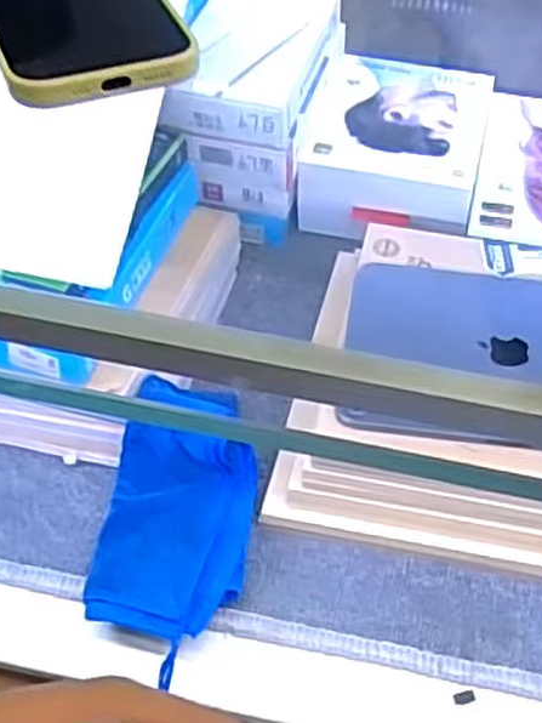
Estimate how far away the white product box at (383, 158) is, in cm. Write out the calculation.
Opposite edges: (300, 146), (481, 146)
Real span ≈ 15.2 cm
Span in the image = 481 − 300 = 181 px
Focal length ≈ 860 px
Distance = focal length × real span ÷ span in the image = 860 × 15.2 ÷ 181 = 72.2 cm
